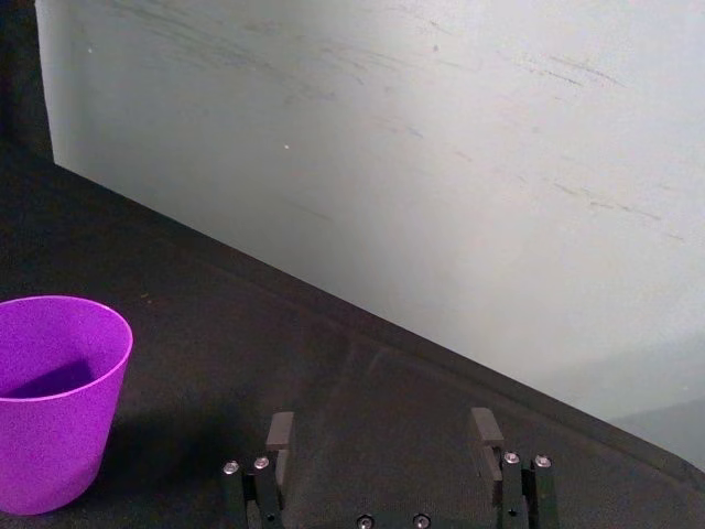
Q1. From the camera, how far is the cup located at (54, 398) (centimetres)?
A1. 15.2 centimetres

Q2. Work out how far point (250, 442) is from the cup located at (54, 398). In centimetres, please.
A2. 13.8 centimetres

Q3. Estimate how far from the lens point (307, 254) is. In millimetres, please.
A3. 770 millimetres

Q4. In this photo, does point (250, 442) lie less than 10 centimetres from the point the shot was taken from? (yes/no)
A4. no

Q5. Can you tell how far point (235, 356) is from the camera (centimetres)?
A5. 32.3 centimetres

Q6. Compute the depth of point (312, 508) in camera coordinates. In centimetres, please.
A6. 24.5 centimetres

